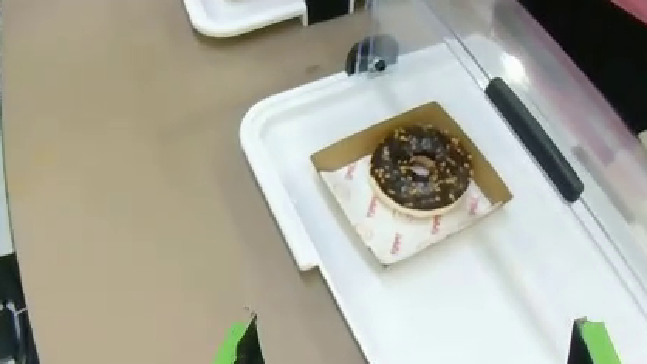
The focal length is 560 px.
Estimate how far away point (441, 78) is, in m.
0.598
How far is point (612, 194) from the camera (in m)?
0.329
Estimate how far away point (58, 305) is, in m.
0.430
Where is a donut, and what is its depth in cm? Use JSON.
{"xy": [420, 166], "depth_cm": 52.4}
